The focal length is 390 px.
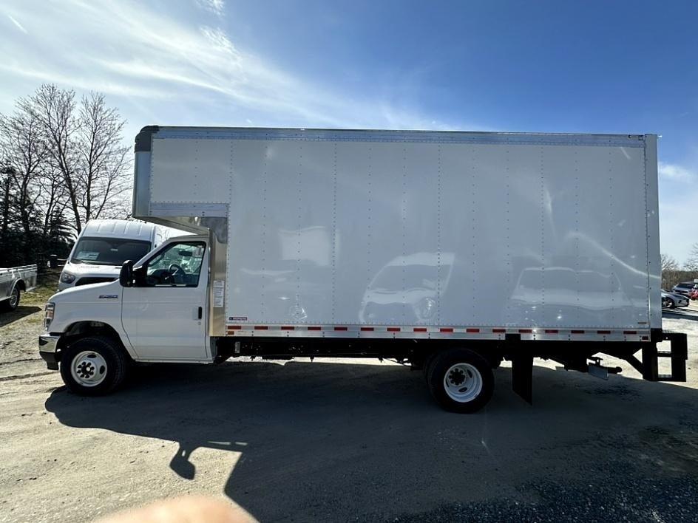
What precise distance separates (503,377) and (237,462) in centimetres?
479

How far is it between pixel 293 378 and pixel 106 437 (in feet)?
9.15

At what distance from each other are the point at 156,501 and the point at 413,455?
7.56 feet

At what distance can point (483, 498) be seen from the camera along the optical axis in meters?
3.20

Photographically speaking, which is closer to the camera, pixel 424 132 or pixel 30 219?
pixel 424 132

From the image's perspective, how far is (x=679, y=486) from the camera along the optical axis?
346 centimetres

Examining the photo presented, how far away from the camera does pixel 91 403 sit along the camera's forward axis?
16.6 ft

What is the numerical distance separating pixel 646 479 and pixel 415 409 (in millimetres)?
2422

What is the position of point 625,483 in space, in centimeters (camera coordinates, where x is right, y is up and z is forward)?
(245, -197, 349)

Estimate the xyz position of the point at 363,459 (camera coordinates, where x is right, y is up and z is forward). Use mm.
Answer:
(140, -1922, 3803)

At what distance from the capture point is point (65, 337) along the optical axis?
5.29 meters

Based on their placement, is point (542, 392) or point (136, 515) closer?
point (136, 515)

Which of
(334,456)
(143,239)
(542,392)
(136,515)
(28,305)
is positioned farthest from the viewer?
(28,305)

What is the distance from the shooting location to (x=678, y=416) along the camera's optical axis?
521 centimetres

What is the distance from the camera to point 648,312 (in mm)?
4855

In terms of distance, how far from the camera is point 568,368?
17.5 ft

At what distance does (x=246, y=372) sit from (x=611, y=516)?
17.1ft

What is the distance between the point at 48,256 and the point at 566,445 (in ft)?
102

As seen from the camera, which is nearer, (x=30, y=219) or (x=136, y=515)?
(x=136, y=515)

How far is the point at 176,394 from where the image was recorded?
5.51 metres

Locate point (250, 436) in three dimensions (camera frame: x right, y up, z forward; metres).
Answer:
(-1.07, -1.90, 4.24)

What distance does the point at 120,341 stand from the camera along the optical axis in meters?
5.30

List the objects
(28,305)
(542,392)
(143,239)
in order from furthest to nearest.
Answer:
(28,305)
(143,239)
(542,392)
